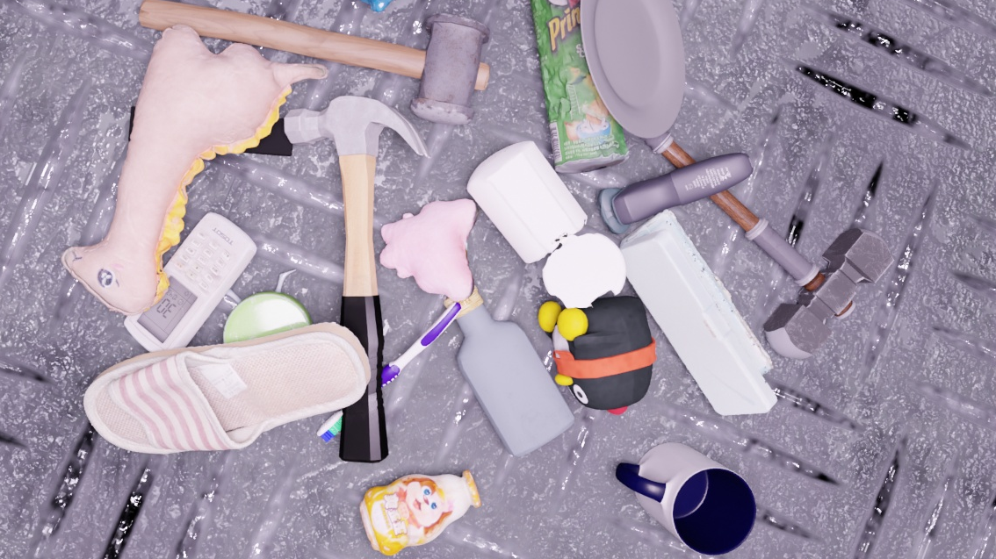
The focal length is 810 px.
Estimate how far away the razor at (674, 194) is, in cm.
76.2
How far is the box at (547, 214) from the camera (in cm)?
73.9
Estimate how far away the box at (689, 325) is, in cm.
78.6
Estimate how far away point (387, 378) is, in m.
0.749
